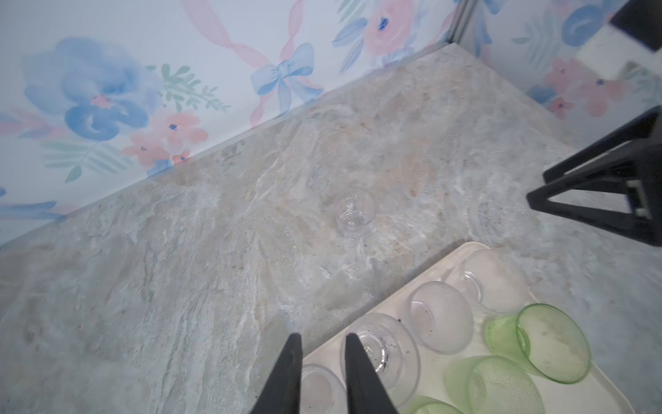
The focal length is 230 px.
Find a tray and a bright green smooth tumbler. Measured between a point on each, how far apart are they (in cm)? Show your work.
Tray: pixel (594, 395), depth ~ 29.7 cm
Bright green smooth tumbler: pixel (539, 338), depth ~ 31.6 cm
Difference across the image ~ 8.0 cm
Depth difference = 31.6 - 29.7 = 1.9 cm
Distance = sqrt(difference across the image**2 + depth difference**2) = sqrt(8.0**2 + 1.9**2) = 8.2 cm
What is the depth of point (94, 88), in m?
0.35
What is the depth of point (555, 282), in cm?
36.1
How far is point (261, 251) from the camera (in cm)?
39.5
